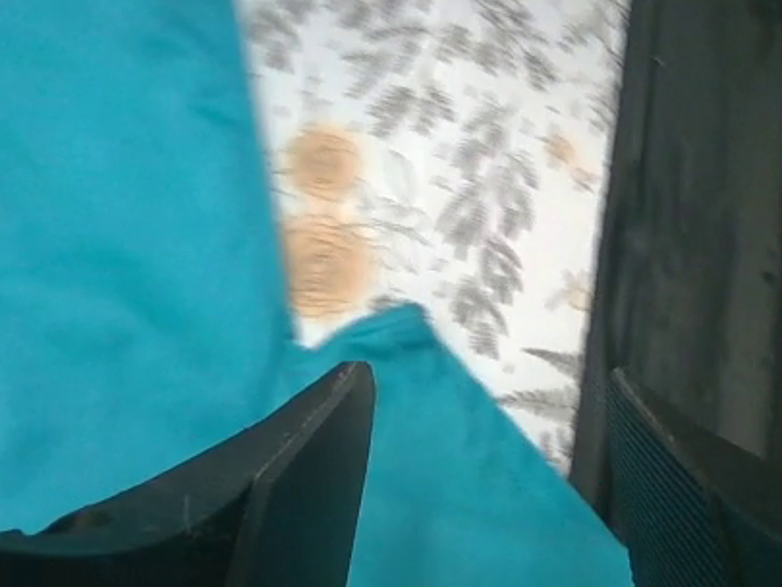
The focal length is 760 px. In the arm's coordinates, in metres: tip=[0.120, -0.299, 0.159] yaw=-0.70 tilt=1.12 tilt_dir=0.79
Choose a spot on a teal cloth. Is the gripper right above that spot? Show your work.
Teal cloth: pixel (87, 302)
Going straight down, the gripper lands at: (425, 424)
Offset right in the image ~ -0.123 m
Offset up in the image ~ 0.040 m
Image right, in the arm's axes = (cos(yaw), sin(yaw)) = (cos(-0.70), sin(-0.70)) = (0.765, -0.644)
Image up, in the arm's axes = (-sin(yaw), cos(yaw)) = (0.644, 0.765)
Move = offset right * image right + offset up * image up = -0.123 * (0.765, -0.644) + 0.040 * (0.644, 0.765) = (-0.068, 0.110) m
Goal = tip + move = (0.120, -0.299) + (-0.068, 0.110) = (0.052, -0.189) m
Distance to move = sqrt((-0.068)**2 + 0.110**2) = 0.129 m
Lined up (within 0.02 m)? 0.129 >= 0.02, so no
